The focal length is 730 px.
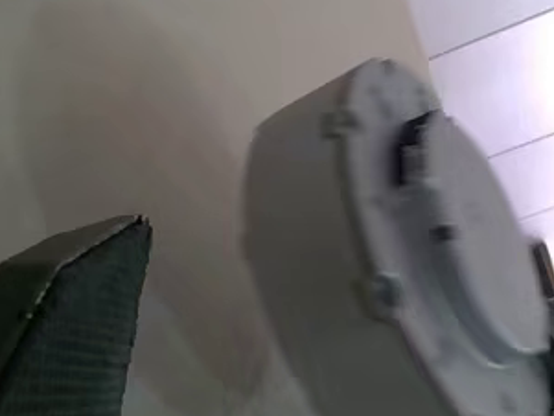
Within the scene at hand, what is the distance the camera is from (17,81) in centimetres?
14.4

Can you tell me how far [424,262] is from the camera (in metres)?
0.135

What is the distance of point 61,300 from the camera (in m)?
0.074

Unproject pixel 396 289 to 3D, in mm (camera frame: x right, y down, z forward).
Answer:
(21, 14, 123)

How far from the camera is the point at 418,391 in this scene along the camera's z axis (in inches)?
4.96

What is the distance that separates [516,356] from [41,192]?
0.325ft

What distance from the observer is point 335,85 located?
0.150 m

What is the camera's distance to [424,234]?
13.6cm

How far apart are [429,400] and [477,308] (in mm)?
20

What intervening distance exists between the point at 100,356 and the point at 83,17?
10.6cm

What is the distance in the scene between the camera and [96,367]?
0.286ft

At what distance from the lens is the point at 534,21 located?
2.751 feet

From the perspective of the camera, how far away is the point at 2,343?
6.7 cm

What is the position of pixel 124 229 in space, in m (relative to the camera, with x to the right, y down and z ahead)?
(-0.020, 0.003, 0.099)

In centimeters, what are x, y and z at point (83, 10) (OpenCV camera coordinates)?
(-4.5, -4.7, 17.2)

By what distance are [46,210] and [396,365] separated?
71 mm

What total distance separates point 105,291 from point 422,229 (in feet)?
0.225
